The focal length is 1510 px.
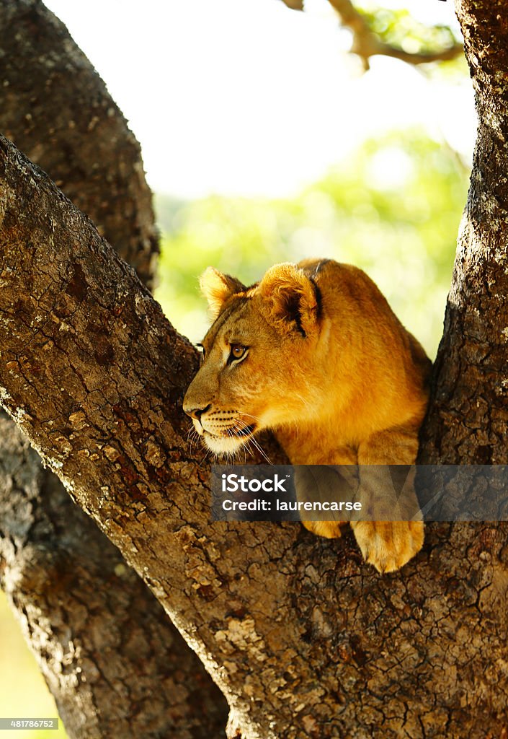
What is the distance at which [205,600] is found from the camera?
5.64 metres

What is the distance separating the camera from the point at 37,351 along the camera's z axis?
496 cm

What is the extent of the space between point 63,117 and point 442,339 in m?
3.41

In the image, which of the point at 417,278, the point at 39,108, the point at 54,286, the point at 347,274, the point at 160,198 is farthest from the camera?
the point at 160,198

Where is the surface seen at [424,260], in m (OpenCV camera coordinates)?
(2.61, -1.68, 23.16)

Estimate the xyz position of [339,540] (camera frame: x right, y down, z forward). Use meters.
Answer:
(0.34, 0.68, 6.05)

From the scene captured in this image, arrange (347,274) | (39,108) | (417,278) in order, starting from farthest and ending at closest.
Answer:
(417,278), (39,108), (347,274)

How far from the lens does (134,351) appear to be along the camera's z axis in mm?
5391

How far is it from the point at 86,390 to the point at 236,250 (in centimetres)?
1731

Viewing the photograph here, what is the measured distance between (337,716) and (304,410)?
1478 mm

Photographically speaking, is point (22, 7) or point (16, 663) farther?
point (16, 663)

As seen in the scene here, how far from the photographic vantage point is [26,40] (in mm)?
8609

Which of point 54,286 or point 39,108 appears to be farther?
point 39,108

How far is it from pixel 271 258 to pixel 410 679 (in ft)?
57.5

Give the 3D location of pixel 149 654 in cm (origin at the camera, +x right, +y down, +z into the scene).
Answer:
(-49, 134, 708)

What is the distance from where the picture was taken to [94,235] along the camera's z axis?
5.35 m

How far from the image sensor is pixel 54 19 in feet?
29.0

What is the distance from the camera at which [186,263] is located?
72.0 ft

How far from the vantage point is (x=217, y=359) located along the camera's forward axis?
6312mm

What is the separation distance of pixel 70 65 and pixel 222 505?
397 cm

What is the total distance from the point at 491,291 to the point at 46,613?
2682 mm

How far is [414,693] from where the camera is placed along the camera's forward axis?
549 cm
